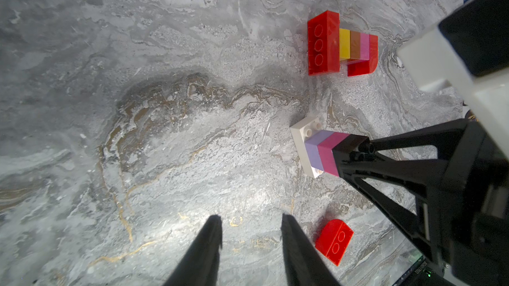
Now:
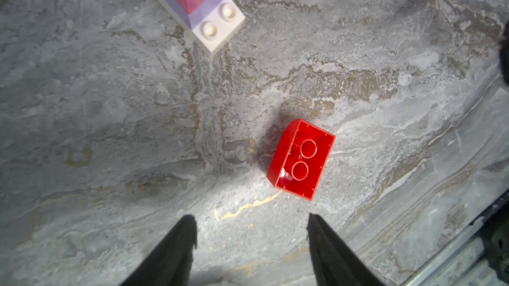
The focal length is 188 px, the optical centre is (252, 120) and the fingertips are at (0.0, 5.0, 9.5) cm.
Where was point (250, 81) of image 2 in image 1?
[318, 190]
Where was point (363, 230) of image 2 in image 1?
[345, 285]
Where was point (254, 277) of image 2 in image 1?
out of view
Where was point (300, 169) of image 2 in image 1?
[335, 247]
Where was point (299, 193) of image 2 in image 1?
[333, 261]
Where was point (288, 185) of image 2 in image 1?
[330, 256]
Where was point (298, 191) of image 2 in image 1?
[333, 260]
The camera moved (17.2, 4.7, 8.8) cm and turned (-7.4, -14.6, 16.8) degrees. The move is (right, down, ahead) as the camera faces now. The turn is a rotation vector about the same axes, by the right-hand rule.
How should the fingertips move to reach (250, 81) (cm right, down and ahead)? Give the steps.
Match in image 1: (318, 190)
Lens distortion: small
Corrected for the turn = (318, 190) rotated by (7.4, 14.6, -16.8) degrees = (391, 140)
Shift in x = 391 − 250 = 141 px
Pixels from centre = 391 − 252 = 139 px
Depth = (focal length × move right − pixels from centre × move ahead) / shift = (188 × 17.2 − 139 × 8.8) / 141 = (3233.6 − 1223.2) / 141 = 2010.4 / 141 = 14.3 cm
Right of the camera ≈ -0.2 cm
Down from the camera ≈ -2.8 cm
From the fingertips = (right, down, depth) − fingertips = (-0.2, -2.8, 14.3) − (0.0, 5.0, 9.5) = (-0.2, -7.8, 4.8) cm
Would closing now pinch that exact spot? no
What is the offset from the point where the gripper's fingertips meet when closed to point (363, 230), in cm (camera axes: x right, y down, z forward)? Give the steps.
Match in image 1: (345, 285)
Lens distortion: small
Corrected for the turn = (345, 285) rotated by (7.4, 14.6, -16.8) degrees = (449, 232)
Shift in x = 449 − 363 = 86 px
Pixels from centre = 449 − 252 = 197 px
Depth = (focal length × move right − pixels from centre × move ahead) / shift = (188 × 17.2 − 197 × 8.8) / 86 = (3233.6 − 1733.6) / 86 = 1500 / 86 = 17.4 cm
Right of the camera ≈ 10.3 cm
Down from the camera ≈ 9.6 cm
From the fingertips = (right, down, depth) − fingertips = (10.3, 9.6, 17.4) − (0.0, 5.0, 9.5) = (10.3, 4.6, 7.9) cm
Would closing now pinch that exact spot? no
